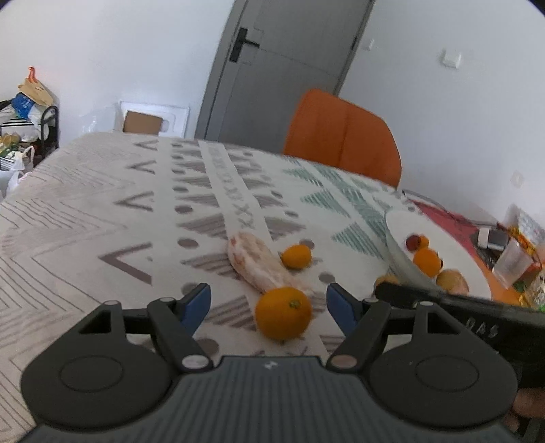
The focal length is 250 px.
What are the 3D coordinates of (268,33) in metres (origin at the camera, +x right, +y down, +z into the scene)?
(-0.014, -1.187, 1.219)

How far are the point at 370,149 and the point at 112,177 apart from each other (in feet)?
2.64

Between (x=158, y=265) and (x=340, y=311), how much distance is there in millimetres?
135

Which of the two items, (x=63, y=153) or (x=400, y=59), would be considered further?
(x=400, y=59)

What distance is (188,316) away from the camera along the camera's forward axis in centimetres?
10.5

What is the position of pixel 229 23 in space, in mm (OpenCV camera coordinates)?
(-240, -1204, 1118)

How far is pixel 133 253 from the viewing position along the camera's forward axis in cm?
17.9

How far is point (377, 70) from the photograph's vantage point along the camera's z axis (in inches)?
48.12

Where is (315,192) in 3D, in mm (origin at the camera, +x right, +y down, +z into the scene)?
(70, -55, 385)

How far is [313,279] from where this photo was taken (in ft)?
0.75

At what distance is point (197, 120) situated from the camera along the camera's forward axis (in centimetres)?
146.0

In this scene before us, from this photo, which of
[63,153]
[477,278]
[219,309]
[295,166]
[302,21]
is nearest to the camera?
[219,309]

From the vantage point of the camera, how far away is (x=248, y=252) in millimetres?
203

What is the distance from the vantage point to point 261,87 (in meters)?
1.43

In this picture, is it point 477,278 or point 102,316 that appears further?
point 477,278

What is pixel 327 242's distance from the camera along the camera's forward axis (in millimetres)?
282

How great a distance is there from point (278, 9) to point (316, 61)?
0.45m

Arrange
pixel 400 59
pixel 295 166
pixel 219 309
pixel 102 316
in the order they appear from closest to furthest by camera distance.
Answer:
1. pixel 102 316
2. pixel 219 309
3. pixel 295 166
4. pixel 400 59

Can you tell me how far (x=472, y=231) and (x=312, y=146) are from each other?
0.59 metres

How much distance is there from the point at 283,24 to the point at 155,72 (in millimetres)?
840

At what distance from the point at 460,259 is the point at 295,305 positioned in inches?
13.42

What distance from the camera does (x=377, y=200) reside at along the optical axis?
0.46m
